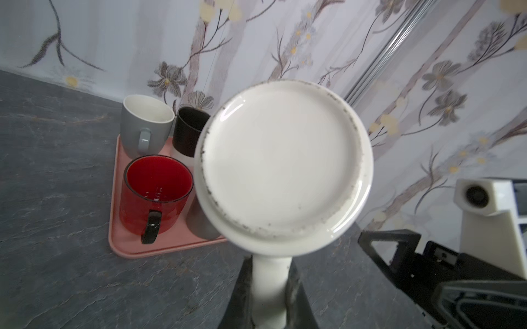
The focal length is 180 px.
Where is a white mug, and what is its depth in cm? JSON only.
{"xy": [284, 156], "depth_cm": 7.8}
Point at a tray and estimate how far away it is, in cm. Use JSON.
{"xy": [176, 239], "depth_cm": 30.2}
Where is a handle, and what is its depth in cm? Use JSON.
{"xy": [149, 237], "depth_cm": 22.4}
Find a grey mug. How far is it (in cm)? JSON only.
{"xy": [149, 132], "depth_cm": 31.1}
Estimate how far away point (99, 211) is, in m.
0.274
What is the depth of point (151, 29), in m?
0.442
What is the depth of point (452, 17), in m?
0.614
